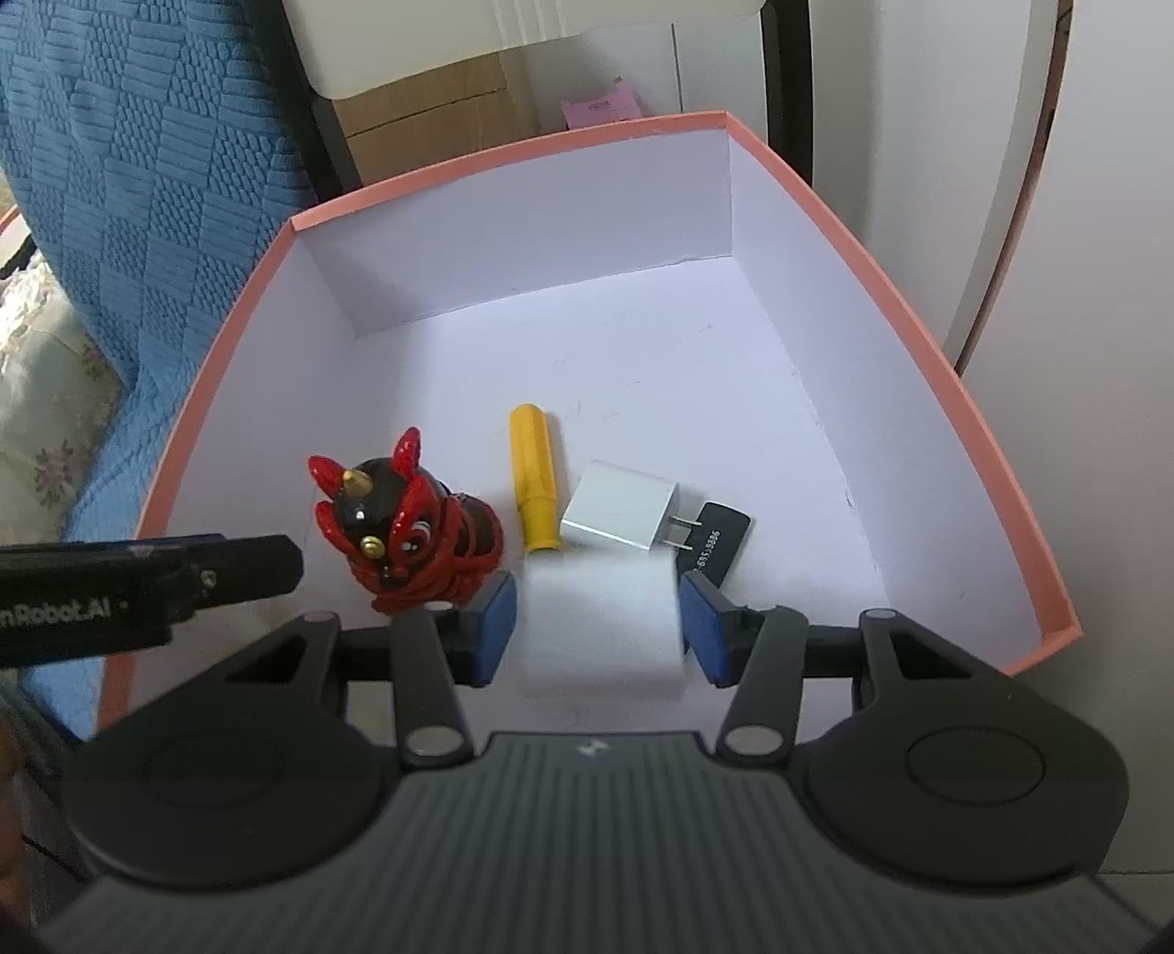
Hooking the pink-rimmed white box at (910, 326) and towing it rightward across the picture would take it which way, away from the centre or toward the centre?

Away from the centre.

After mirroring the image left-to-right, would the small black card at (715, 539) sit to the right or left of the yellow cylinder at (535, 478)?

Left.

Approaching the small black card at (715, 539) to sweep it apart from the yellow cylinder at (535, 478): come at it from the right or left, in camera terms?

Left.

